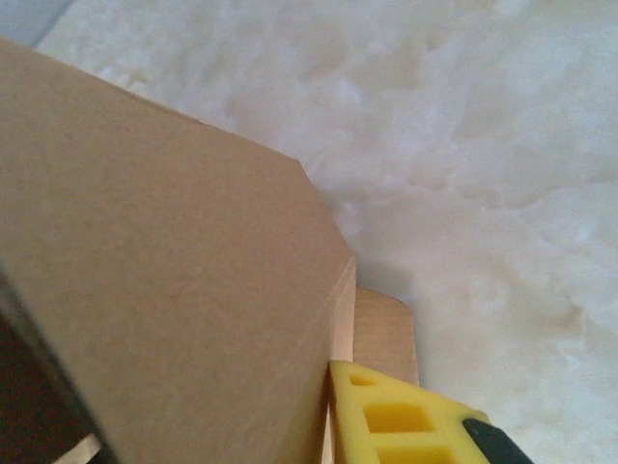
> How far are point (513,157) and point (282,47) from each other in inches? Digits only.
5.4
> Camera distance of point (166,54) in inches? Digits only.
10.5
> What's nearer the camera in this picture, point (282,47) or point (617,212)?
point (617,212)
